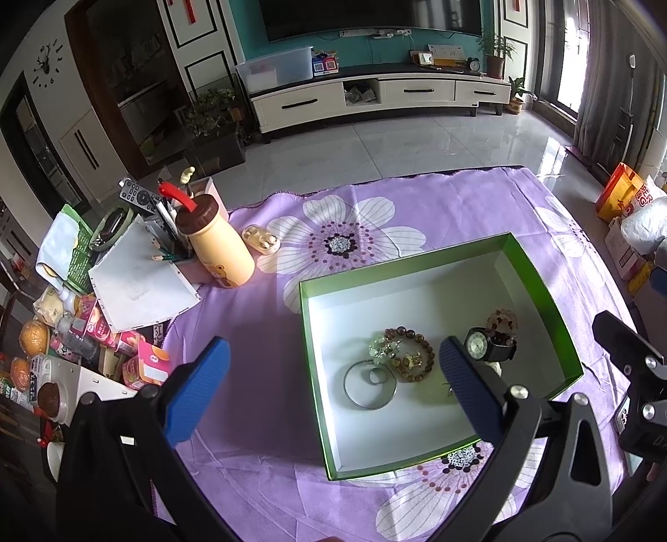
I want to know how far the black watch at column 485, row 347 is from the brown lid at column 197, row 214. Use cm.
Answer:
Approx. 35.9 centimeters.
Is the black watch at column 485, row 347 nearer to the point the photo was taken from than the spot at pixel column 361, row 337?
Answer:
Yes.
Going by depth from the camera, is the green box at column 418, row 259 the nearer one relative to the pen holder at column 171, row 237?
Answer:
Yes.
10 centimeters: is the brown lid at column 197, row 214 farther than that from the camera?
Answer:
Yes.
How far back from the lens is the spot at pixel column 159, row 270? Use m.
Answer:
Approx. 0.332 meters.
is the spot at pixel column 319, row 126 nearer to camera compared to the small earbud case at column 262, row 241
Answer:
No.
